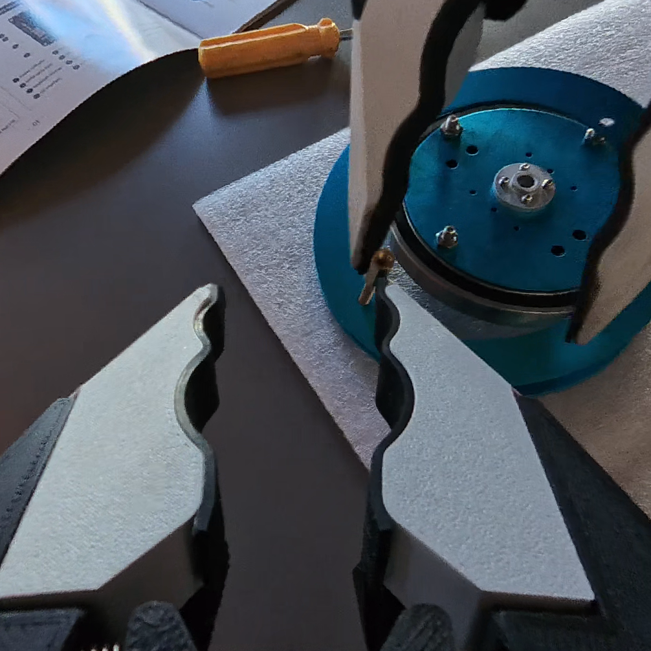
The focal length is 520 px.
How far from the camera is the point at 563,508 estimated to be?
7.4 cm

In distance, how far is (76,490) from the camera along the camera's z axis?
7.4cm

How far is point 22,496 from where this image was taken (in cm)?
7.3

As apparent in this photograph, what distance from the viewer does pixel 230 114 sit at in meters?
0.250

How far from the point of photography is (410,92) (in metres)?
0.128

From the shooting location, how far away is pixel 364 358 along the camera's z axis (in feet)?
0.602

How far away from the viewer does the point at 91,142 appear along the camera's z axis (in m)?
0.245

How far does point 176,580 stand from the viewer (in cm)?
6.9

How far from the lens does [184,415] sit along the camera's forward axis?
88 millimetres
